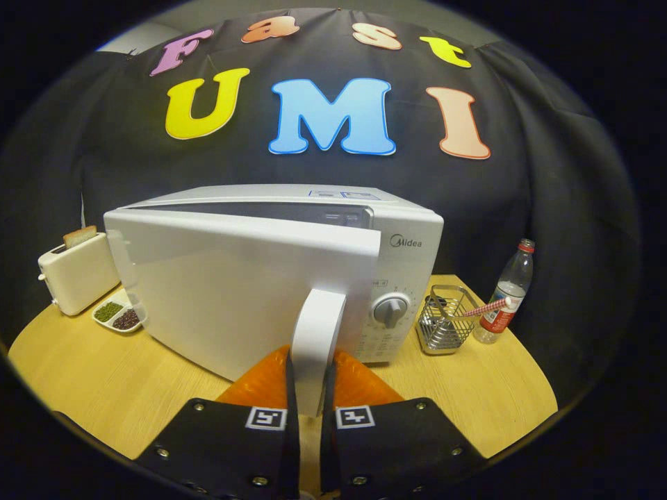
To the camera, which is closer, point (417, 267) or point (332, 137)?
point (417, 267)

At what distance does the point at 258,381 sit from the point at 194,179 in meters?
0.712

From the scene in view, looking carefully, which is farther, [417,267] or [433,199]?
[433,199]

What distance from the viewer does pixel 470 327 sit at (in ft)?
0.923

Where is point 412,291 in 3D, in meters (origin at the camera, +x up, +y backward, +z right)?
(-0.047, -0.217, 0.080)

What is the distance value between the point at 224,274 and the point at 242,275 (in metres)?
0.015

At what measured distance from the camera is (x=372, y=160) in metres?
0.560

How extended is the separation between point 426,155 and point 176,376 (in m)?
0.750

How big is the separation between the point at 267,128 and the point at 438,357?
73.7cm

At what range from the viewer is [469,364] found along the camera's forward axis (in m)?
0.268

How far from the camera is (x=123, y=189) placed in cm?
51.6

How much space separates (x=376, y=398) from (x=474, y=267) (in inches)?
25.54

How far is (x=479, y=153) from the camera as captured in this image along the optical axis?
1.575 ft

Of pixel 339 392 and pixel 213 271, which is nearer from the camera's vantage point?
pixel 339 392

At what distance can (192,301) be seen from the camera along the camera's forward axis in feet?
0.519

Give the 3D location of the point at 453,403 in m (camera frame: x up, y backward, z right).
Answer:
(-0.226, -0.200, 0.167)

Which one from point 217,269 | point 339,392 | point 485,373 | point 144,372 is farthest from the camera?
point 485,373

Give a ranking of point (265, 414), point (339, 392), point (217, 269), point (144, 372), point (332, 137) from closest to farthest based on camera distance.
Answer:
point (265, 414)
point (339, 392)
point (217, 269)
point (144, 372)
point (332, 137)

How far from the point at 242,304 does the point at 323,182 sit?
52.7 centimetres

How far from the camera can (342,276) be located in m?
0.117

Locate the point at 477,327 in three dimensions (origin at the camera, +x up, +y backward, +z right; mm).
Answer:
(-156, -333, 268)

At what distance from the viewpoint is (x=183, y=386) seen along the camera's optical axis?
20.1 cm

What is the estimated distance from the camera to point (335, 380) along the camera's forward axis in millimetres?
94
